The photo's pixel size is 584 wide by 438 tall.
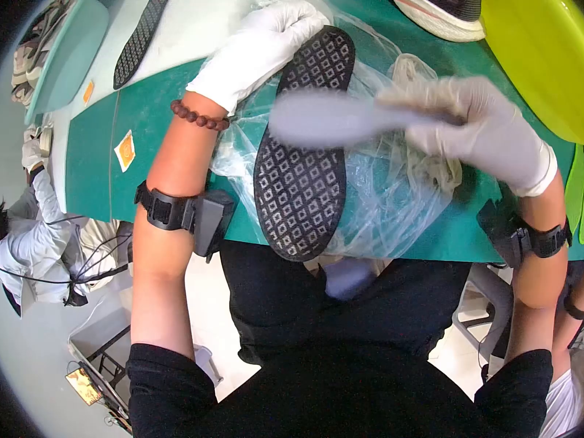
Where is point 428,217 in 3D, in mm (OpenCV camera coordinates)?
(137, -1, 196)

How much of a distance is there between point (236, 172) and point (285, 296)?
29.7 cm

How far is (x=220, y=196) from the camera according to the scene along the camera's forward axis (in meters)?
0.210

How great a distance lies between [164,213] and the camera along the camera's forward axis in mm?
191

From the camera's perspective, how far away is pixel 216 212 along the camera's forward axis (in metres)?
0.199

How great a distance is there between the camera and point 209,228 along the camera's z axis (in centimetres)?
20.7

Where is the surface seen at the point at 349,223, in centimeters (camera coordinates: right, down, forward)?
(5.7, 0.4, 21.4)

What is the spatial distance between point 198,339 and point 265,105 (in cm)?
164.5

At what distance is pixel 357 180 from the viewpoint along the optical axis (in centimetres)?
20.4

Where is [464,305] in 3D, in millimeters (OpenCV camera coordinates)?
(949, 487, 898)

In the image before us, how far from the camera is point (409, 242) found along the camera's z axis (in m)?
0.206

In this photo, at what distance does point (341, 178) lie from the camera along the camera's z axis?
20.2 cm

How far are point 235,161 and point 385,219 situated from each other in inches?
6.46

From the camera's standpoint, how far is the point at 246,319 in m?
0.436

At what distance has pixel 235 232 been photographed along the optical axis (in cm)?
24.2
